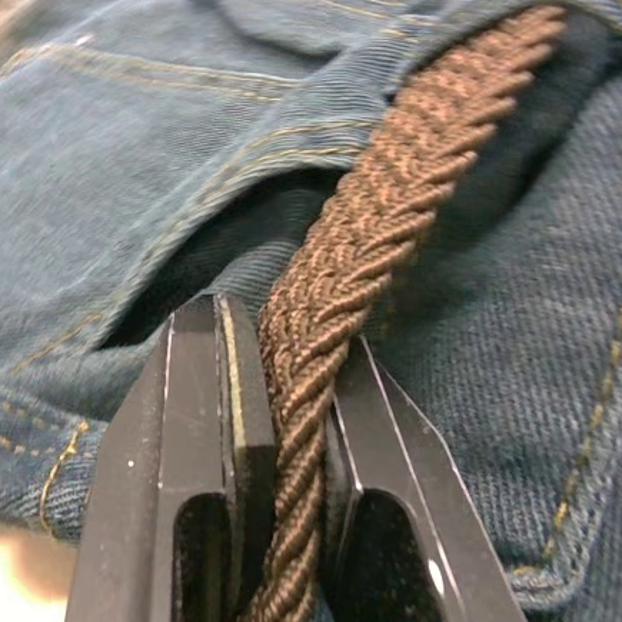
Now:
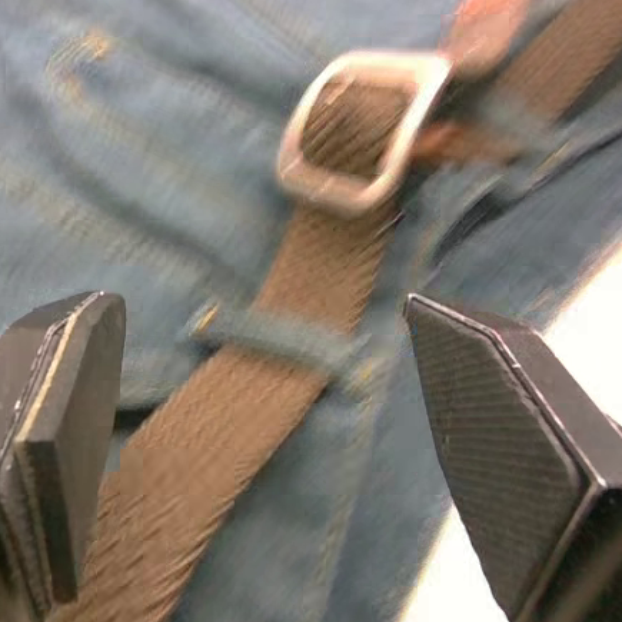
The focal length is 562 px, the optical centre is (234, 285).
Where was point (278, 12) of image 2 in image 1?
out of view
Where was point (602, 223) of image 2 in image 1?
out of view
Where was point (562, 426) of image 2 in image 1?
on the gripper
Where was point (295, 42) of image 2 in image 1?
out of view
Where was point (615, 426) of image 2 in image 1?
on the gripper
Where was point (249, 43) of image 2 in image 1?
out of view
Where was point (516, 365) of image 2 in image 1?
on the gripper
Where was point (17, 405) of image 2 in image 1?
on the gripper
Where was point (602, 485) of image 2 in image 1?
on the gripper
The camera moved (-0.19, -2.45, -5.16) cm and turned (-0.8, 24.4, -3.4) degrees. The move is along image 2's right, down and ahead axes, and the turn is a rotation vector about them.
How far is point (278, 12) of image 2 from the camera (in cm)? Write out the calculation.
In image 1: out of view, so can't triangulate
Depth by eye: about 25.4 cm
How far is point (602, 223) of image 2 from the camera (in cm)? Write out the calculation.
In image 1: out of view, so can't triangulate
Depth by eye: about 20.1 cm
